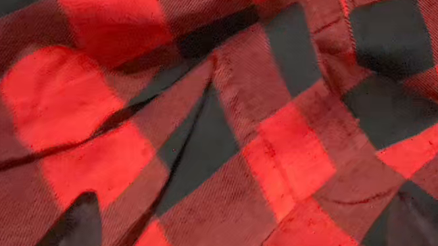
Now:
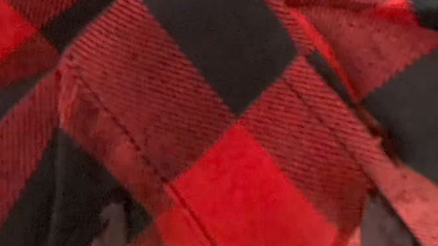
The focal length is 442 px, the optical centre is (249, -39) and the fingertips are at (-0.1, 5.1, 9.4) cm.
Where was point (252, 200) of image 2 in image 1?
[294, 137]
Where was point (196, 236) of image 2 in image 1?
[266, 153]
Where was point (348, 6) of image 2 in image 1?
[332, 51]
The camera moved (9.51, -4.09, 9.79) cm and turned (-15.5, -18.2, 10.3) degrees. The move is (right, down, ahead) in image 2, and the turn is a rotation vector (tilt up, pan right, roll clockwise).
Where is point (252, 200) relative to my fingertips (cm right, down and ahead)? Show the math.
Same point in image 1: (294, 137)
Lens distortion: small
Corrected for the turn = (294, 137) rotated by (15.5, 18.2, -10.3) degrees = (460, -5)
Shift in x = 460 - 252 = 208 px
Pixels from centre = 460 - 249 = 211 px
Depth = (focal length * move right - pixels from centre * move ahead) / shift = (442 * 9.51 - 211 * 9.79) / 208 = (4203.42 - 2065.69) / 208 = 2137.73 / 208 = 10.3 cm
Right of the camera: about 0.1 cm
Down from the camera: about 5.2 cm
Offset = (right, down, depth) - fingertips = (0.1, 5.2, 10.3) - (-0.1, 5.1, 9.4) = (0.2, 0.1, 0.9) cm
Would the fingertips close on that exact spot? maybe
